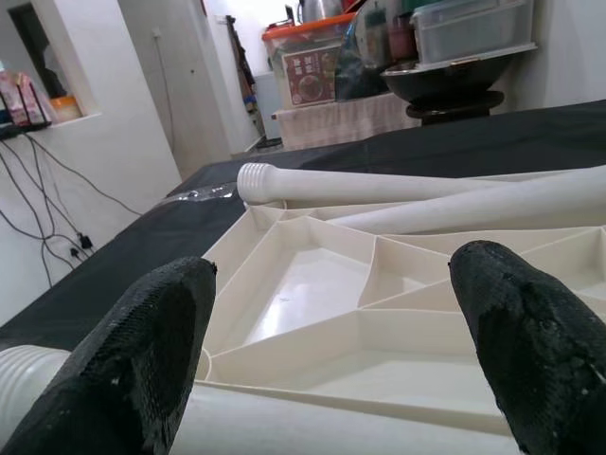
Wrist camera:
Query: If I'm looking through this camera, how far away is the surface at (578,227)?
Result: Approximately 0.322 meters.
Query: If I'm looking through this camera, how far away is the surface at (94,280)?
Result: Approximately 0.471 meters.
Query: If I'm looking through this camera, how far away is the surface at (328,418)?
Result: Approximately 0.165 meters.
Query: If I'm looking through this camera, how far away is the surface at (442,214)?
Result: Approximately 0.358 meters.
Query: If I'm looking through this camera, how far away is the surface at (154,408)?
Result: Approximately 0.069 meters.
Query: If I'm looking through this camera, how far away is the surface at (557,341)?
Result: Approximately 0.064 meters.
Query: Would you say the surface at (347,235) sits under 0.17 meters away from the camera? (Y/N)
Result: N.
Query: Length of the straight line joining the surface at (557,341) and the surface at (154,408)?
Result: Approximately 0.069 meters.
